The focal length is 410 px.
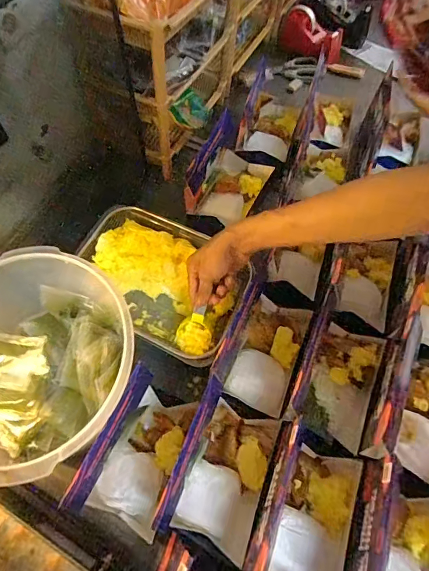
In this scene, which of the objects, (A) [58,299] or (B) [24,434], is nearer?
(B) [24,434]

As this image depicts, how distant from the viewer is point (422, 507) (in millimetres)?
588

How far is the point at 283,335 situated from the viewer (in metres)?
0.677

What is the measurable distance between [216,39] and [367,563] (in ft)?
2.827

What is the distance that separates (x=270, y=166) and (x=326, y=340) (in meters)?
0.345

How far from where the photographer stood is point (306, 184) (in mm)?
798

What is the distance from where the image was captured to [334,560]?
1.858 ft

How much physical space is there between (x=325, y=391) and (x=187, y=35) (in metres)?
0.663

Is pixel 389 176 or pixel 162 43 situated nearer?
pixel 389 176

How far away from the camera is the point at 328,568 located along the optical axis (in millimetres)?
562

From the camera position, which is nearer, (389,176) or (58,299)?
(389,176)

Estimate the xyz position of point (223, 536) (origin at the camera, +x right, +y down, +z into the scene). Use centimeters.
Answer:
(0.9, 31.2, 57.0)

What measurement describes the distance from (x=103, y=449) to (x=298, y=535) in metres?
0.264

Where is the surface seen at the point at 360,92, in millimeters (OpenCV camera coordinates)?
(362, -484, 992)

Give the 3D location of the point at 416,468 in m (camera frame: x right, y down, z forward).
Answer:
(0.265, 0.236, 0.606)

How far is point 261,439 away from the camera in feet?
2.085

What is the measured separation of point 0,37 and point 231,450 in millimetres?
685

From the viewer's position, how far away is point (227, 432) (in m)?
0.631

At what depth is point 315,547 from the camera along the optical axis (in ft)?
1.859

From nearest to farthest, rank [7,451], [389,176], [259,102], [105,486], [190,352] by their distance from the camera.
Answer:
[389,176] → [7,451] → [105,486] → [190,352] → [259,102]

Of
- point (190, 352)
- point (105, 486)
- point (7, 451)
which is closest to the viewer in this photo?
point (7, 451)

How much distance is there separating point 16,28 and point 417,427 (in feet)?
2.683

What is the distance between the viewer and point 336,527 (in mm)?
590
